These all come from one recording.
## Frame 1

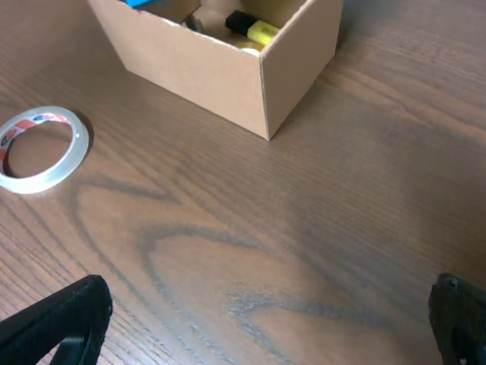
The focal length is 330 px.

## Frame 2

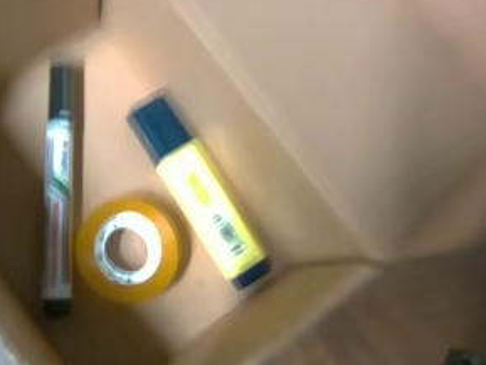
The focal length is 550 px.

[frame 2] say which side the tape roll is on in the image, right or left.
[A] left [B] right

[A]

